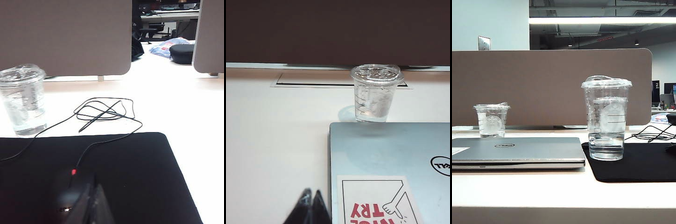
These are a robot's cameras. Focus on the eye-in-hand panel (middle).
How much distance separates the camera from the spot at pixel (339,216)? Round it.
roughly 0.24 m
Tell me how far it is between the laptop at (403,153) and the spot at pixel (365,200). Round it.
roughly 0.11 m
What's the depth of the laptop at (403,153) in this frame? Round it.
roughly 0.33 m
If I'm looking through this camera, how far away is the spot at pixel (265,66)? Round it.
roughly 0.73 m
